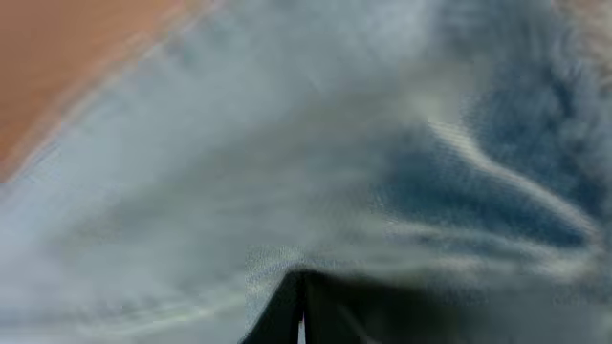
the denim horizontal side vs hand:
left
gripper line to the denim, vertical (wrist cam):
up 0.6cm
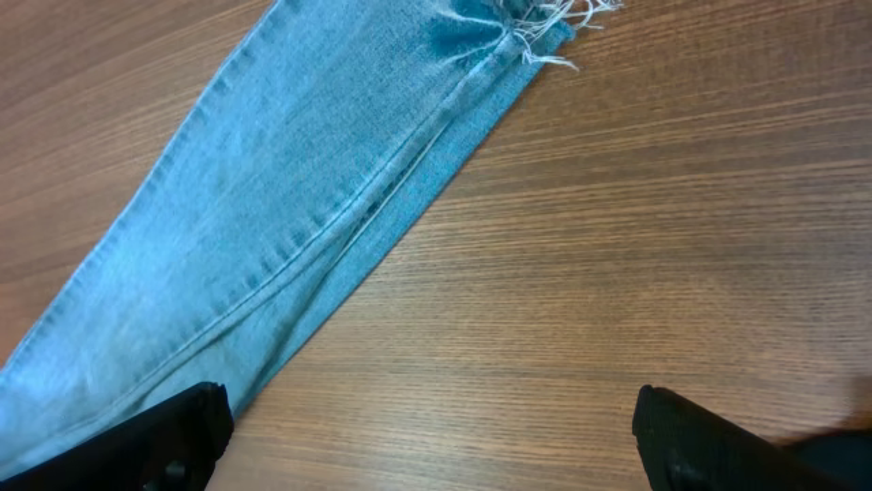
the denim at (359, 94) horizontal side vs hand:
left
gripper line to the denim, vertical (wrist cam):
up 4.5cm
